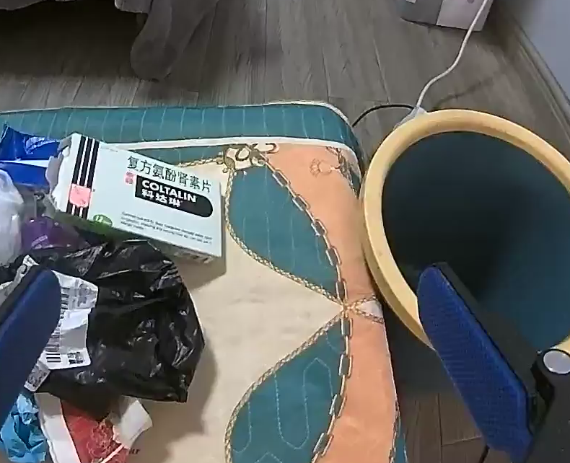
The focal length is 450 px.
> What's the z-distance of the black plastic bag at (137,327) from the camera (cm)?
26.4 centimeters
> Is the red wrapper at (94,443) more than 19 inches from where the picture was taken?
No
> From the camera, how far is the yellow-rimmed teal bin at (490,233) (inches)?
19.9 inches
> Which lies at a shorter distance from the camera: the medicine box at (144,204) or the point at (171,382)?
The point at (171,382)
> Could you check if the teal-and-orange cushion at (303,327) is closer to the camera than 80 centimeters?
Yes
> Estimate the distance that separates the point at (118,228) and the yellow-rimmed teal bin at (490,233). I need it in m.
0.425 meters
